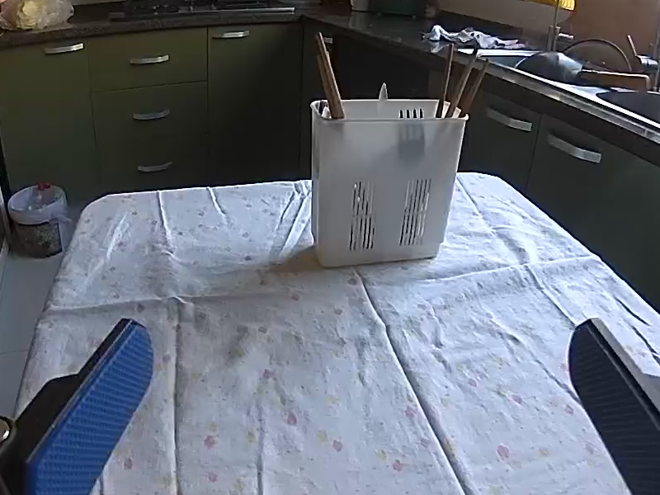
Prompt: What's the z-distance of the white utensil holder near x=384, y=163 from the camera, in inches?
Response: 18.5in

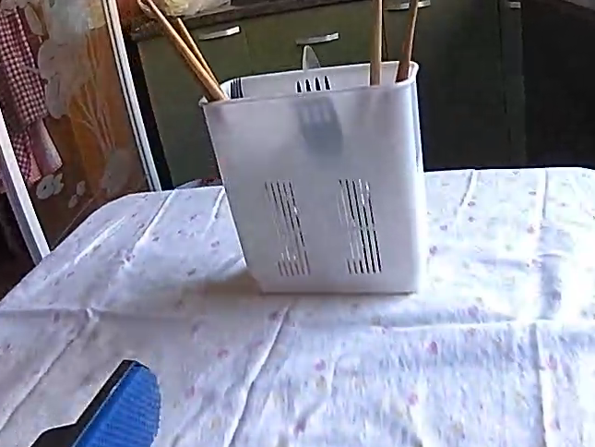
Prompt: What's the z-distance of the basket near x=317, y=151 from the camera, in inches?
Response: 14.3in

